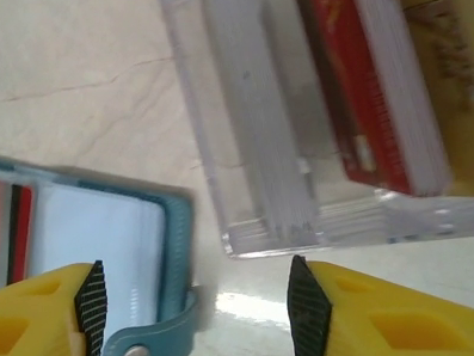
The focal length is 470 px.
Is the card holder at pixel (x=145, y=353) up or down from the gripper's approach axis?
In gripper coordinates, the vertical direction toward the card holder at pixel (x=145, y=353) is down.
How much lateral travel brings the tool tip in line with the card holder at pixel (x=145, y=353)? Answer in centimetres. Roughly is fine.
Measured sideways from the fingers, the position of the card holder at pixel (x=145, y=353) is 2cm to the left.
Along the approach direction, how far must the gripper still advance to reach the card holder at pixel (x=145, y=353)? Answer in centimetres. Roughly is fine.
In the gripper's forward direction, the gap from the tips to the card holder at pixel (x=145, y=353) measures 5cm.
